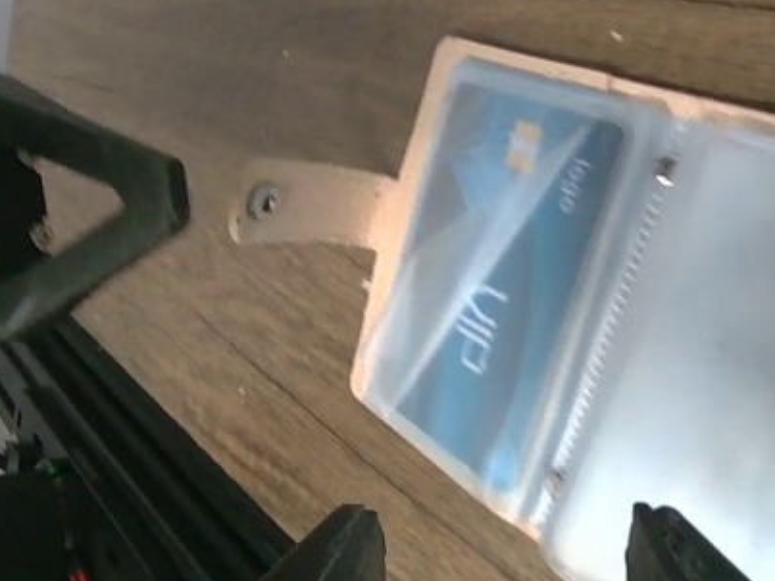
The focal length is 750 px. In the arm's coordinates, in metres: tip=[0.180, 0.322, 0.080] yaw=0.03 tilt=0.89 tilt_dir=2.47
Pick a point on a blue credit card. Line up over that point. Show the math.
Blue credit card: at (474, 397)
Going straight down, the gripper lands at: (725, 488)
Offset right in the image ≈ -0.063 m
Offset up in the image ≈ 0.014 m
Image right, in the arm's axes = (cos(yaw), sin(yaw)) = (cos(0.03), sin(0.03)) = (1.000, 0.030)
Image up, in the arm's axes = (-sin(yaw), cos(yaw)) = (-0.030, 1.000)
Move = offset right · image right + offset up · image up = -0.063 · (1.000, 0.030) + 0.014 · (-0.030, 1.000) = (-0.063, 0.012) m
Target = tip + move = (0.180, 0.322) + (-0.063, 0.012) = (0.117, 0.334) m
Distance to move = √((-0.063)² + 0.012²) = 0.064 m
Lined up to begin with (within 0.02 m)? 0.064 ≥ 0.02, so no
